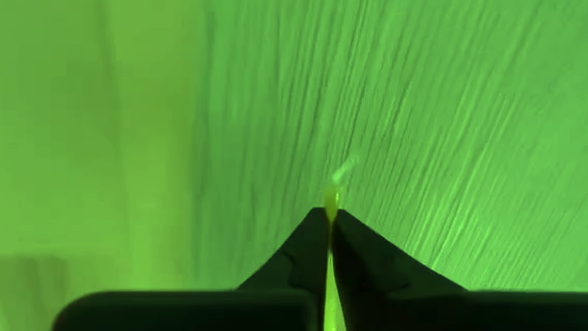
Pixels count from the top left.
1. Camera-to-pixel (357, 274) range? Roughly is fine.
0.07 m
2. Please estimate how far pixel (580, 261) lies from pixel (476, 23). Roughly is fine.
0.17 m
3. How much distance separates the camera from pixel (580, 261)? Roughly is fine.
0.20 m
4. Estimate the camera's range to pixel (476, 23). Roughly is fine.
0.15 m
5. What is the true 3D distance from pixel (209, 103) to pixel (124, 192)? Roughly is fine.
0.05 m
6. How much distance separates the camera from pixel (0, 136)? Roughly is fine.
0.13 m
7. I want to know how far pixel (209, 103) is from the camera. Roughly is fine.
0.14 m
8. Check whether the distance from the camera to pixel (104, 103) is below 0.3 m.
Yes
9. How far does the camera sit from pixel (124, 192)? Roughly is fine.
0.14 m
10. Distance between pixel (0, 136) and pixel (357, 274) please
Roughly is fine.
0.14 m
